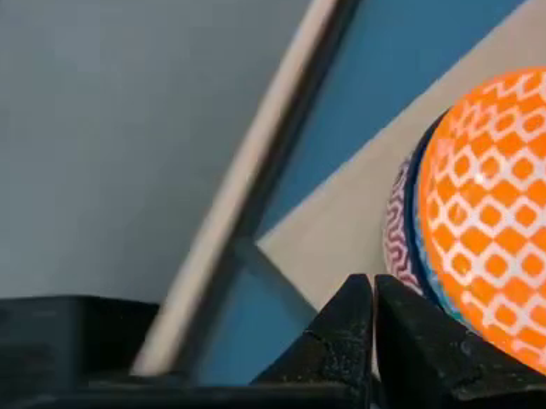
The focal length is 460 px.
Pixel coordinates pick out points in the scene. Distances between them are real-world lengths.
How far apart, point to point, are point 453,350 and point 14,28? Say it as you would aloud. -> five feet
Is distance camera to point 439,377 smaller than 0.1 feet? (yes/no) -> no
Distance of point 531,382 relative to point 24,20? Say it as you would aloud. -> five feet
Give an estimate of the distance between point 78,21 and point 439,377. Say it as you would aloud. -> five feet
Point 531,382 or point 24,20: which one is farther away from the camera? -> point 24,20
Is point 78,21 at less than 6 feet from the camera? (yes/no) -> yes
Depth-wise, which is further back, point 71,13 or point 453,350? -> point 71,13
